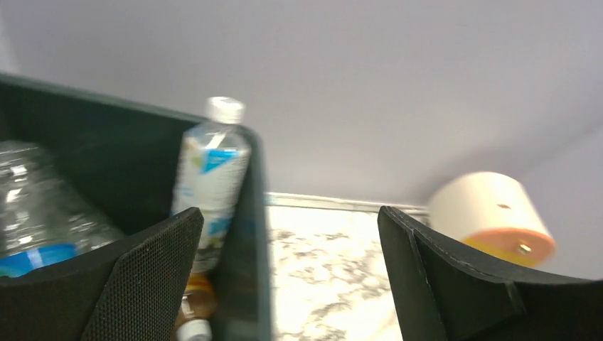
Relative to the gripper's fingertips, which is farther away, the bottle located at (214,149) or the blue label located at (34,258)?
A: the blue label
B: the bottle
A
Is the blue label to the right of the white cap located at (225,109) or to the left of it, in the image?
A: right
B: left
B
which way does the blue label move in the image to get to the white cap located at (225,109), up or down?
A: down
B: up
B
